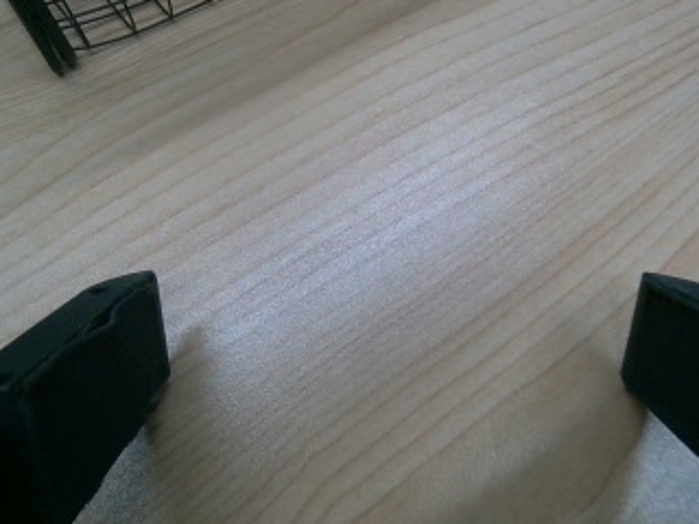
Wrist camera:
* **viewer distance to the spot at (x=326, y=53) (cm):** 14
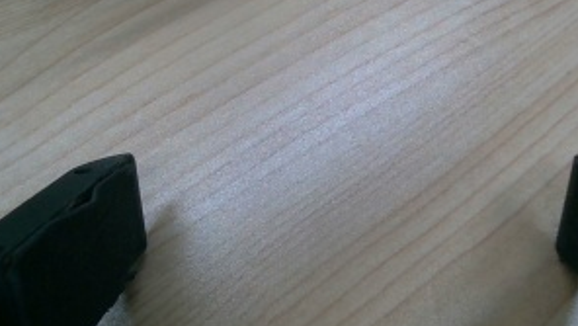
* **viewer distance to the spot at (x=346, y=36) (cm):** 12
